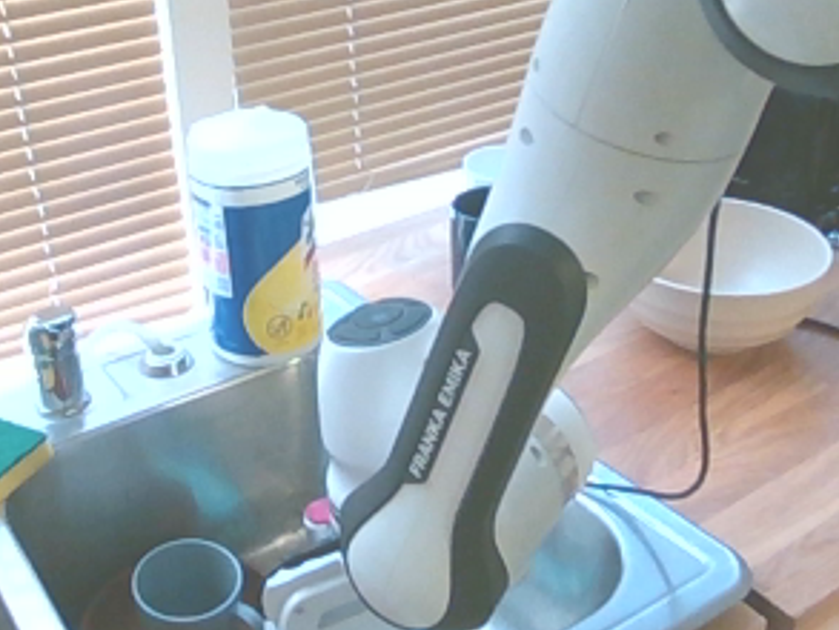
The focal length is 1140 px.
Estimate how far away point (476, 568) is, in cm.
58.9
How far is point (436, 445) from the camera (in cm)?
57.8
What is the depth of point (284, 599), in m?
0.753
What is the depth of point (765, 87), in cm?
51.5
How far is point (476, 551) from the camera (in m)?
0.586
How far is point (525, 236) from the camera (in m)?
0.535
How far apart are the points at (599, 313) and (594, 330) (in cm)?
1.1
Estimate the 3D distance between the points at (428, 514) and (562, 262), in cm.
15.9
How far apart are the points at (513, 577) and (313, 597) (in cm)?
18.5
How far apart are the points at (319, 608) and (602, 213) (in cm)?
37.5
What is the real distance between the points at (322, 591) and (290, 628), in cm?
3.2
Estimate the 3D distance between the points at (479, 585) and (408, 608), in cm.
4.3
